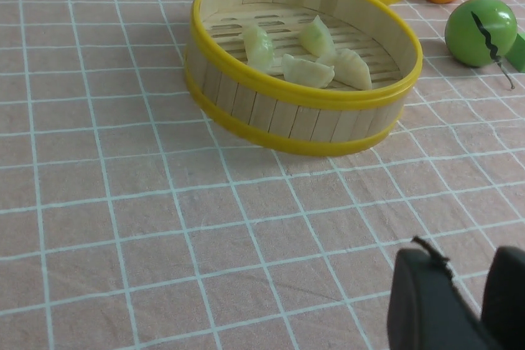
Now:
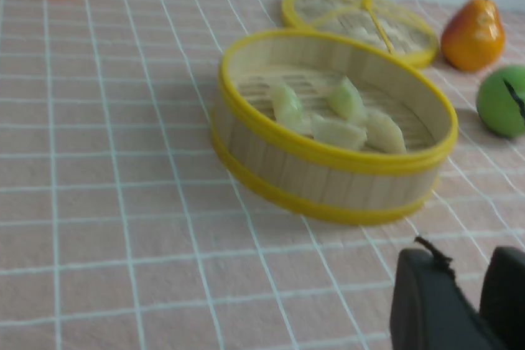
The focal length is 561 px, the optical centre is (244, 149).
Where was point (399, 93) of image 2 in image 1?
[368, 28]
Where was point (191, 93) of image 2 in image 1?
[164, 35]
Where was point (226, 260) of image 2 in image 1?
[200, 194]
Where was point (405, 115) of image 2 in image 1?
[373, 50]
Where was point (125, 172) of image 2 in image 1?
[102, 116]
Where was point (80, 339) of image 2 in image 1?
[65, 269]
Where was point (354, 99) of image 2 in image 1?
[325, 38]
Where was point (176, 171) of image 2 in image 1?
[151, 113]
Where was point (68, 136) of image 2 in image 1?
[44, 82]
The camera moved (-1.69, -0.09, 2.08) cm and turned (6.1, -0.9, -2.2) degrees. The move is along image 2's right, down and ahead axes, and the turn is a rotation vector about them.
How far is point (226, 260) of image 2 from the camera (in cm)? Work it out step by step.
In image 1: (200, 194)
Lens distortion: small
With the camera's turn undone = (200, 194) rotated by (-6.1, 0.9, 2.2) degrees = (205, 253)
Parallax in x = 205 - 226 = -21 px
Pixels from centre = 205 - 244 = -39 px
Depth = (focal length * move right - pixels from centre * move ahead) / parallax = (561 * (-1.69) - (-39) * 2.08) / (-21) = (-948.09 - (-81.12)) / (-21) = -866.97 / (-21) = 41.3 cm
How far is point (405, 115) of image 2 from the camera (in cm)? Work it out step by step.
In image 1: (373, 50)
Lens distortion: small
With the camera's turn undone = (373, 50) rotated by (-6.1, 0.9, 2.2) degrees = (383, 116)
Parallax in x = 383 - 405 = -22 px
Pixels from centre = 383 - 244 = 139 px
Depth = (focal length * move right - pixels from centre * move ahead) / parallax = (561 * (-1.69) - 139 * 2.08) / (-22) = (-948.09 - 289.12) / (-22) = -1237.21 / (-22) = 56.2 cm
